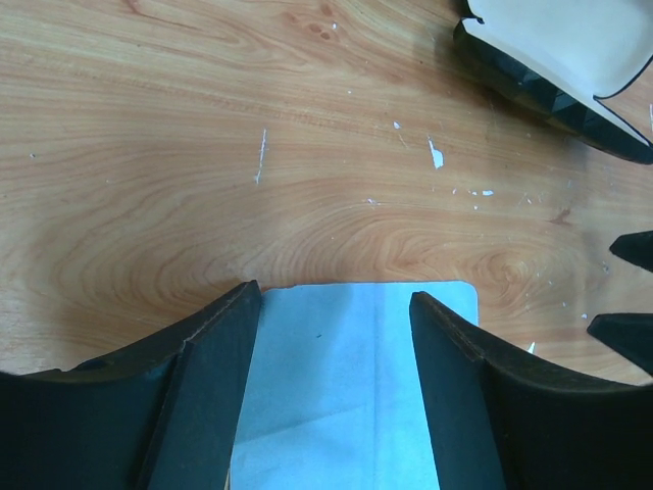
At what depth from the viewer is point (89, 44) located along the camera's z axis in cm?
12.6

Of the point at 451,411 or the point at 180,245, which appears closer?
the point at 451,411

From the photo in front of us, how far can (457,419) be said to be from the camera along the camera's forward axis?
0.093 meters

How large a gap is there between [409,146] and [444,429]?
13.3cm

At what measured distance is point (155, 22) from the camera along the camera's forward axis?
0.136m

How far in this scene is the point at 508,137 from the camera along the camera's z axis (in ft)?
0.762

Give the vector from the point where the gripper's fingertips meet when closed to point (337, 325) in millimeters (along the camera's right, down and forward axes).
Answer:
(3, 14, 22)

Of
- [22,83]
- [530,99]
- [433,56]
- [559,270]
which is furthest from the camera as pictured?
[559,270]

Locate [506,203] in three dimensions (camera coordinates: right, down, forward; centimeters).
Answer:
(10.1, -2.6, 23.1)

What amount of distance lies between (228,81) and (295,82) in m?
0.028

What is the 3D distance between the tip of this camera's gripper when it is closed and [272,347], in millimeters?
32

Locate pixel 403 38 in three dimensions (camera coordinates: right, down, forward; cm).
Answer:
(3.4, -10.2, 19.3)

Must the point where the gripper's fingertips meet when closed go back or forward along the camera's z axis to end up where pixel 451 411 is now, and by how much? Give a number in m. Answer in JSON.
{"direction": "back", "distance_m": 0.052}

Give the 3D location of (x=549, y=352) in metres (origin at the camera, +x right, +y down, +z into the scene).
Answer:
(0.137, 0.066, 0.250)

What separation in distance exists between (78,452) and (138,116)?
4.39 inches

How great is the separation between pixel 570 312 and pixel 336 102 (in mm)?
210

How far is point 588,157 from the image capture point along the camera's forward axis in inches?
10.86

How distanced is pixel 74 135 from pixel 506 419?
0.462ft

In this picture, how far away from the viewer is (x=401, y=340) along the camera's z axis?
0.622ft

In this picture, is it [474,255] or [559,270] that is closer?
[474,255]

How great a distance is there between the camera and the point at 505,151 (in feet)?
0.756

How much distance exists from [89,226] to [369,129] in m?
0.120

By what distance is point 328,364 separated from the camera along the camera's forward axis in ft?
0.556

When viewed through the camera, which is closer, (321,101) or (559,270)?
(321,101)

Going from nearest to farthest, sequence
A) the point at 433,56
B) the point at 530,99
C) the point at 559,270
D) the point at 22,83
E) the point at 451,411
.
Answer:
the point at 451,411 < the point at 22,83 < the point at 530,99 < the point at 433,56 < the point at 559,270

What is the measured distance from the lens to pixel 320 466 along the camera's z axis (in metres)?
0.167

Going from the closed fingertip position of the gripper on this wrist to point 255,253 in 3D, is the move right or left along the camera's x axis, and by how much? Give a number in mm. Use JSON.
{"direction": "left", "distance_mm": 29}
